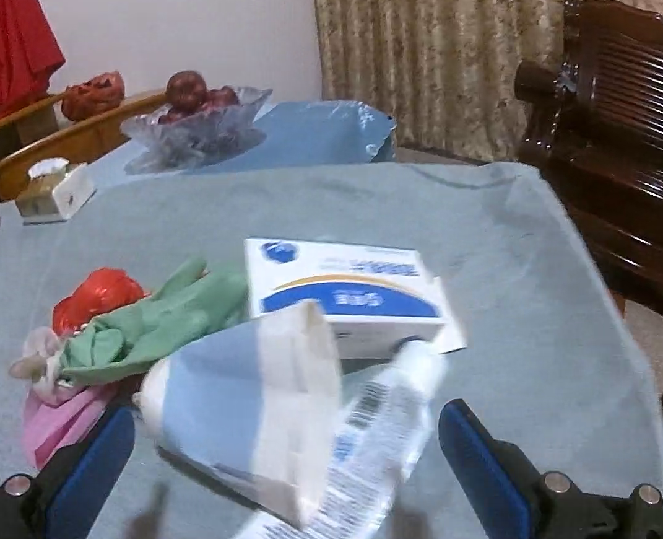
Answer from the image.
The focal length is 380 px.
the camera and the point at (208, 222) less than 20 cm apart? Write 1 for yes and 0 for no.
0
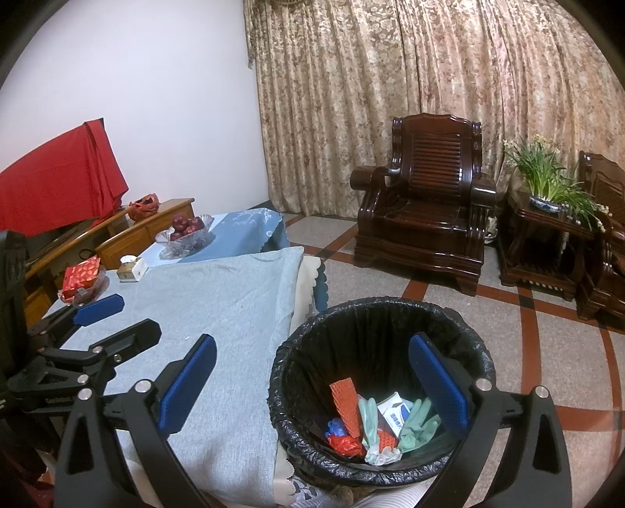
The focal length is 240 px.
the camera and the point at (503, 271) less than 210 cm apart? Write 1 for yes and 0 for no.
1
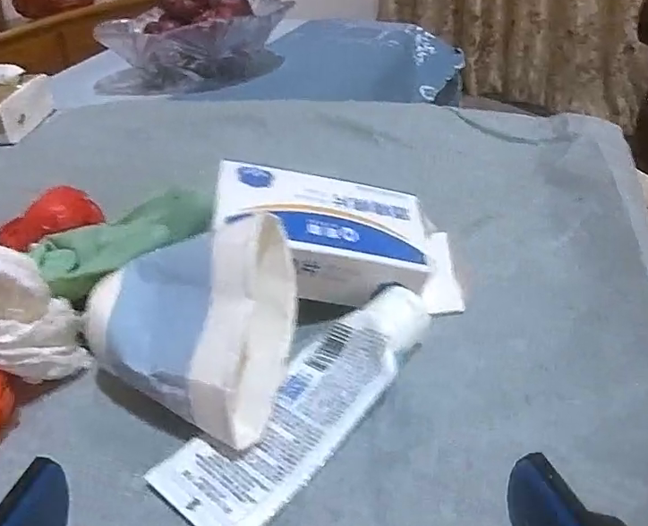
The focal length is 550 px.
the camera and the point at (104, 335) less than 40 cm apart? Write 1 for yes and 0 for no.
1
